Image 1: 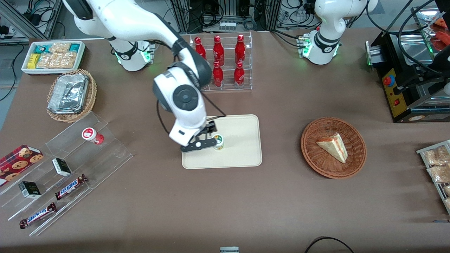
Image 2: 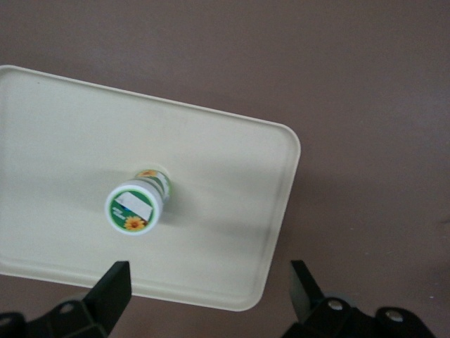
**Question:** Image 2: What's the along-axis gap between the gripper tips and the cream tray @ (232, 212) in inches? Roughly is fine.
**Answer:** 8

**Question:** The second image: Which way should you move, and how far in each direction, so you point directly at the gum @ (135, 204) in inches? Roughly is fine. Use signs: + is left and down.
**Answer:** (+3, +0)

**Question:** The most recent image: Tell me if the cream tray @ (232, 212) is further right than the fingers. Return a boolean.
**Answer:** true

